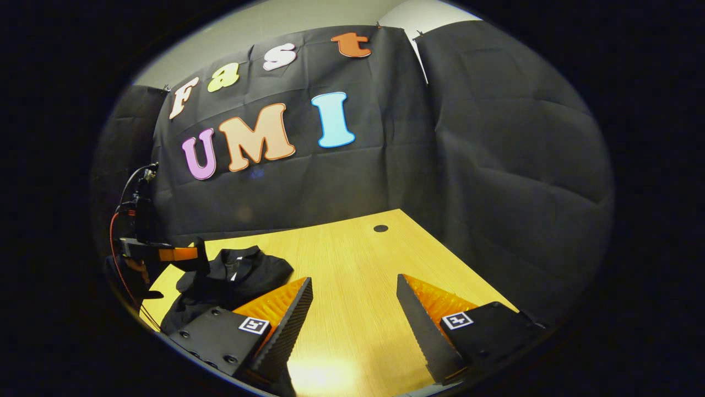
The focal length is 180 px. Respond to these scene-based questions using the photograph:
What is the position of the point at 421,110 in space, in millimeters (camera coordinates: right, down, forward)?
(360, -597, 712)

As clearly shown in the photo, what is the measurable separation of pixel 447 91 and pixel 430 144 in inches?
13.88

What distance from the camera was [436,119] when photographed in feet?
2.42

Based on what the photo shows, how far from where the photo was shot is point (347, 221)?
2.486 ft

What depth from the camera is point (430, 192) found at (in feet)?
2.86

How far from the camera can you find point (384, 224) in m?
0.68

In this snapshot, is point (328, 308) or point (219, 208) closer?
point (328, 308)

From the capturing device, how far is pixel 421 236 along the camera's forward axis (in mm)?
553

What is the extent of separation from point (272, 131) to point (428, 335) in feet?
3.05

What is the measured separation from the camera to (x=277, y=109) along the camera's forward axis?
675 millimetres

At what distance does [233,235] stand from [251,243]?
1.071 feet

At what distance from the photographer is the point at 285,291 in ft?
0.40

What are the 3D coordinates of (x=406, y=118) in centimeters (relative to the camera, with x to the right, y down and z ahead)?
(27.7, -52.5, 72.6)

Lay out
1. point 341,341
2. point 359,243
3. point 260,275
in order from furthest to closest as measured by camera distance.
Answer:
1. point 359,243
2. point 260,275
3. point 341,341

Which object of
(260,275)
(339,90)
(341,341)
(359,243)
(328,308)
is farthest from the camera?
(339,90)

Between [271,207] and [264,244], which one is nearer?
[264,244]

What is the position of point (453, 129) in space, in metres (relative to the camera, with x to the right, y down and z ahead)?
(0.501, -0.470, 0.678)

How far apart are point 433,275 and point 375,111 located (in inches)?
30.82

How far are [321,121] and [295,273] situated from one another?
28.18 inches

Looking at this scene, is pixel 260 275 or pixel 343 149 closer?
pixel 260 275

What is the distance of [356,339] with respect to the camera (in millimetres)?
252

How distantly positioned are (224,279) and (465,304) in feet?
2.08

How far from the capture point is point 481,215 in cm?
67.3
